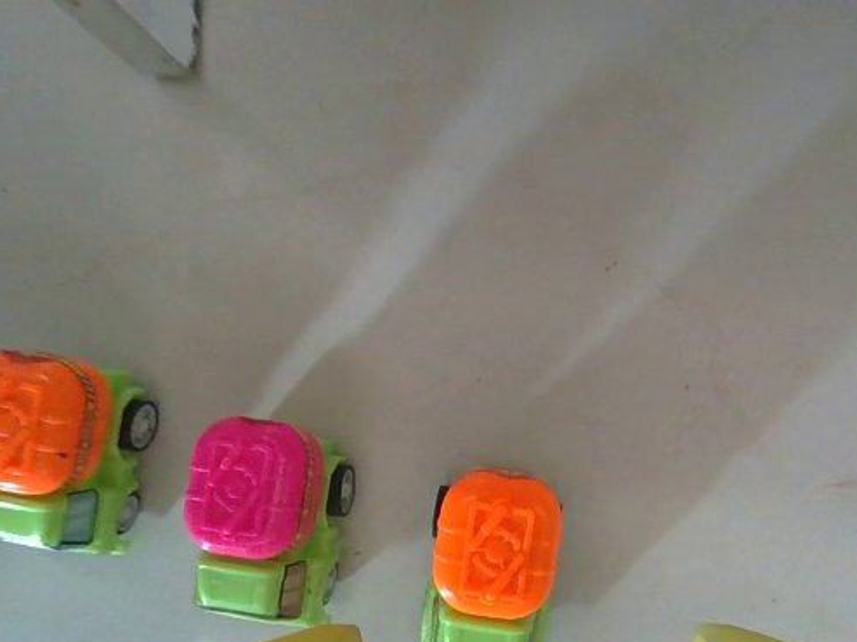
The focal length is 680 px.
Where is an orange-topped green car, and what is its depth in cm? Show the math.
Pixel: (61, 425)
Endpoints: (46, 547), (67, 358)
Apparent size = √((67 - 46)² + (547 - 358)²) = 190 px
True size ≈ 4.2 cm
Distance from the camera = focal length × true size / apparent size = 680 × 4.2 / 190 = 15.0 cm
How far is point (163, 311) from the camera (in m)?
0.172
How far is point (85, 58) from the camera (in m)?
0.169
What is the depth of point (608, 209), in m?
0.167
